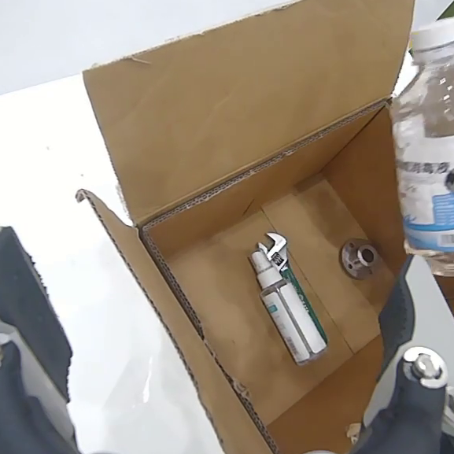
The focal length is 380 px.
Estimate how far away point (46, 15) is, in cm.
123.5
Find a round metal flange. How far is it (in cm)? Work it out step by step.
Position in the image: (357, 259)
Endpoints: (348, 242), (371, 274)
Apparent size = sqrt((371 - 348)^2 + (274 - 242)^2) = 39 px
Actual size: about 5.3 cm
Distance from the camera = focal length * actual size / apparent size = 380 * 5.3 / 39 = 51.6 cm
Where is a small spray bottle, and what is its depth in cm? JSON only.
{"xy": [287, 311], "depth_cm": 42.7}
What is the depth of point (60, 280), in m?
0.418
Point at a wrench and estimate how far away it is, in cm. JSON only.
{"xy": [278, 249], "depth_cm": 47.3}
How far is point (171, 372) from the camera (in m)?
0.416
